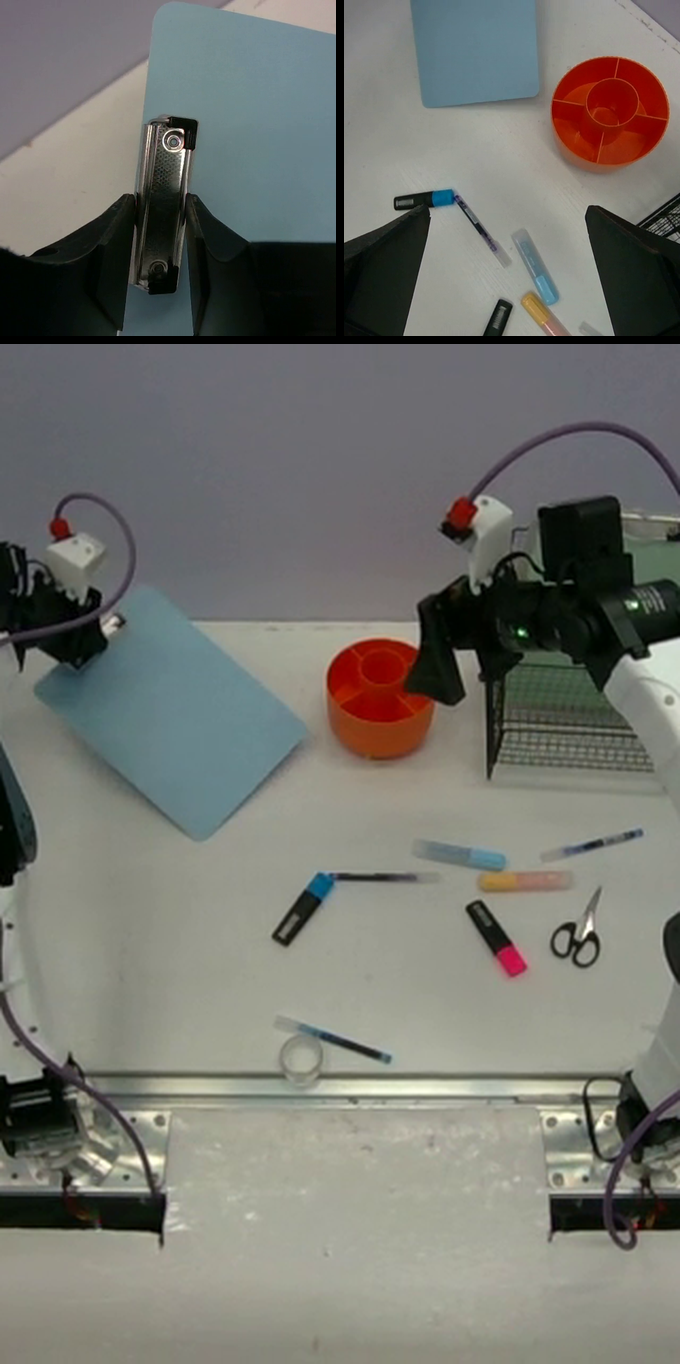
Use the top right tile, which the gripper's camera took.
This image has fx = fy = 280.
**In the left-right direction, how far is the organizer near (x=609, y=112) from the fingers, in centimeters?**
15 to the right

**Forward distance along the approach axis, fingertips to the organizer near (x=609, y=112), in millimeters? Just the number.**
260

